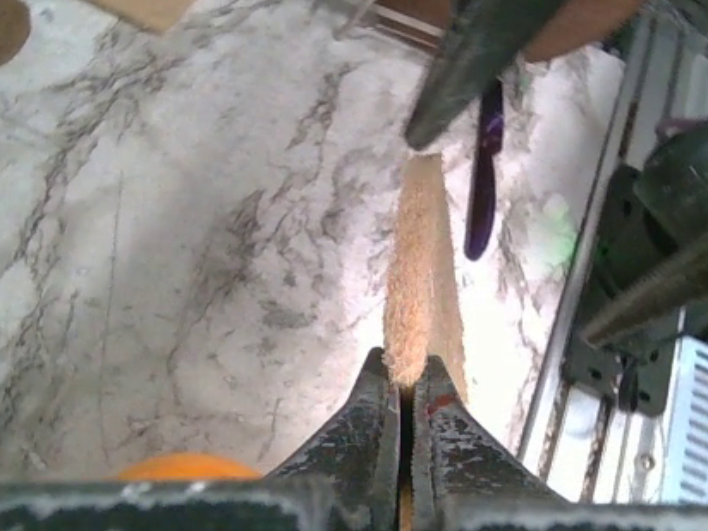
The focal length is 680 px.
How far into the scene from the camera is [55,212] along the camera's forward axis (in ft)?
1.372

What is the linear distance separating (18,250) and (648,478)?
0.396m

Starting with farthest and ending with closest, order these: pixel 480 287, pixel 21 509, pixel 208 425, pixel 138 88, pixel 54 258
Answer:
pixel 138 88, pixel 480 287, pixel 54 258, pixel 208 425, pixel 21 509

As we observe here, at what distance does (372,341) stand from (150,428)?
134mm

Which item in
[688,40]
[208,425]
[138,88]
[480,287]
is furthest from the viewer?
[688,40]

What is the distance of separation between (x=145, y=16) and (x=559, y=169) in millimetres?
326

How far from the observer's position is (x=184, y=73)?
0.490m

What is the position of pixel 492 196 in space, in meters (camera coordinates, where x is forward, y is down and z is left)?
(0.480, -0.049, -0.100)

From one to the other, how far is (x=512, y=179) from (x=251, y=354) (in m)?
0.236

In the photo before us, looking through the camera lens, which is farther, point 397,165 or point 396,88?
point 396,88

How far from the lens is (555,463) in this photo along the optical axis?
1.281 feet

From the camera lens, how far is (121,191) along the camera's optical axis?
0.433m

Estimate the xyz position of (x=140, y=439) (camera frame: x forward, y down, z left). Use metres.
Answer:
(0.359, 0.091, 0.111)

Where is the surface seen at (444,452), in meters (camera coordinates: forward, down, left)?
(0.088, 0.025, -0.012)

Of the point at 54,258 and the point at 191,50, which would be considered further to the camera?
the point at 191,50

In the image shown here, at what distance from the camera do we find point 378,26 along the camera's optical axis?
0.543 m

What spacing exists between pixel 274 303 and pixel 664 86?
415mm

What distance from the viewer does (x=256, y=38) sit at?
1.711 feet

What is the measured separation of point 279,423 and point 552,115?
0.335m

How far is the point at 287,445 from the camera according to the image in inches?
14.56

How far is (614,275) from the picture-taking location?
44.7 centimetres

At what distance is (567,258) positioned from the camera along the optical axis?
18.48 inches

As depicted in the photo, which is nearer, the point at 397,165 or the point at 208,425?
the point at 208,425
